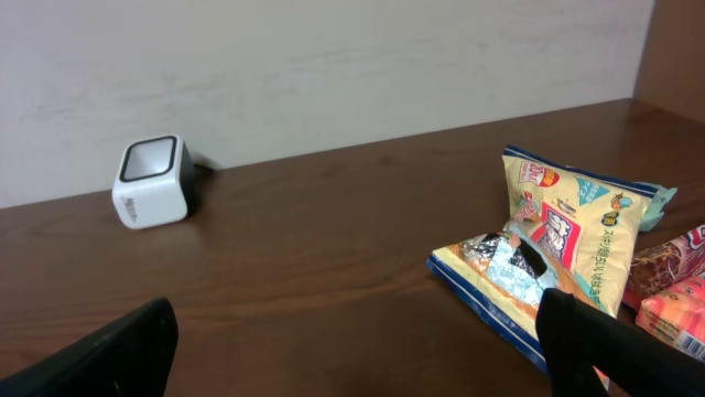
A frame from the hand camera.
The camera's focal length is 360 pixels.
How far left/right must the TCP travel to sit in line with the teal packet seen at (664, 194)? 30.4 centimetres to the right
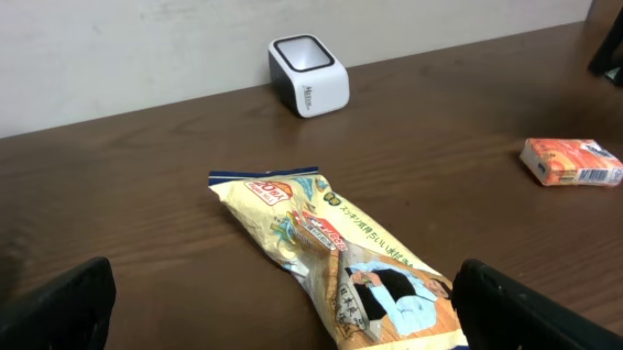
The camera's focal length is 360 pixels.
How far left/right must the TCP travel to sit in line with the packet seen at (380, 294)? 5.7 centimetres to the right
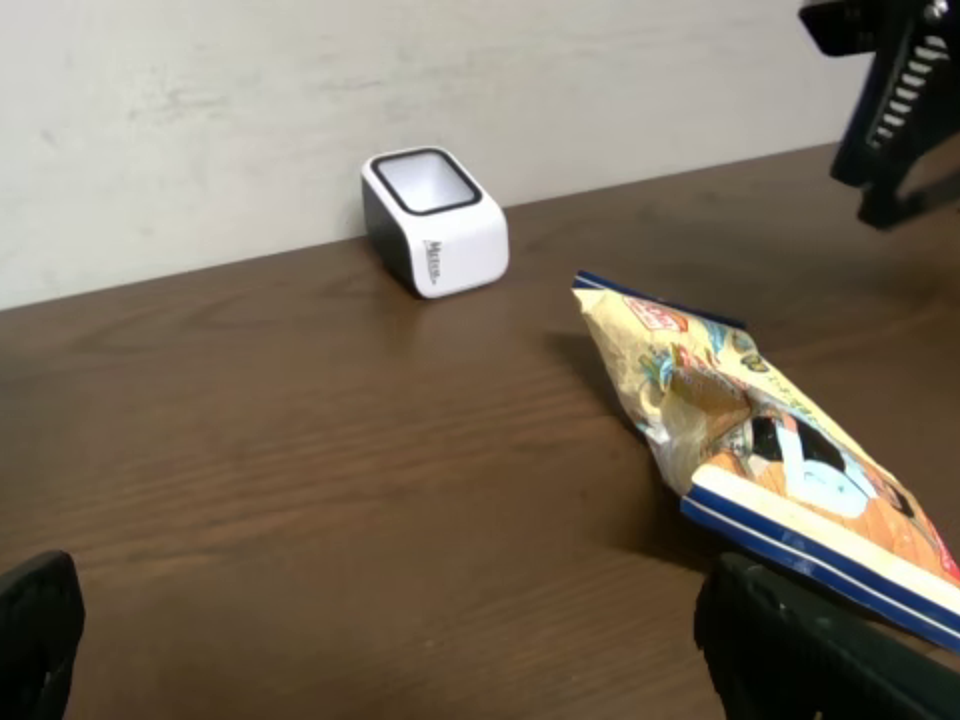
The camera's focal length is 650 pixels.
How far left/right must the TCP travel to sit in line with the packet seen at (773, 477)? 16.0 centimetres to the right
